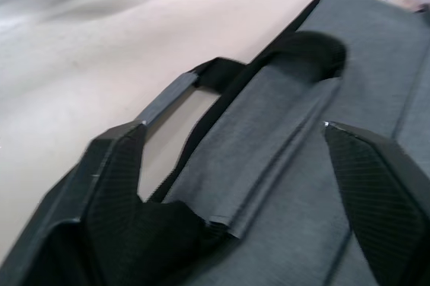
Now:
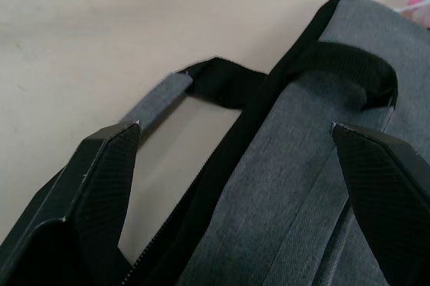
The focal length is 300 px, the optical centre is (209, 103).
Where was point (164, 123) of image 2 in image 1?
[175, 110]
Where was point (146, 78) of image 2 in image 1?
[164, 78]
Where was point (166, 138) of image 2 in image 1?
[177, 121]
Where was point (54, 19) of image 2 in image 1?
[99, 42]
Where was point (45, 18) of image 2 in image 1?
[93, 42]
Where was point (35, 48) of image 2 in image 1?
[87, 64]
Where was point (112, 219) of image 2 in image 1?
on the gripper
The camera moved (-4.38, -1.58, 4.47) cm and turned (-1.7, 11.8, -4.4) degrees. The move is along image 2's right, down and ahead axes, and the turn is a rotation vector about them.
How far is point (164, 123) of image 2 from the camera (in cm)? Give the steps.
Same point in image 1: (175, 110)
Lens distortion: small
Corrected for the turn = (175, 110) rotated by (1.7, -11.8, 4.4) degrees = (110, 96)
Shift in x = 110 - 164 = -54 px
Pixels from centre = 110 - 209 = -99 px
Depth = (focal length * move right - pixels from centre * move ahead) / shift = (300 * (-4.38) - (-99) * 4.47) / (-54) = (-1314 - (-442.53)) / (-54) = -871.47 / (-54) = 16.1 cm
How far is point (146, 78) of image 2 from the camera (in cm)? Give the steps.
Same point in image 1: (164, 78)
Lens distortion: small
Corrected for the turn = (164, 78) rotated by (1.7, -11.8, 4.4) degrees = (100, 61)
Shift in x = 100 - 146 = -46 px
Pixels from centre = 100 - 209 = -109 px
Depth = (focal length * move right - pixels from centre * move ahead) / shift = (300 * (-4.38) - (-109) * 4.47) / (-46) = (-1314 - (-487.23)) / (-46) = -826.77 / (-46) = 18.0 cm
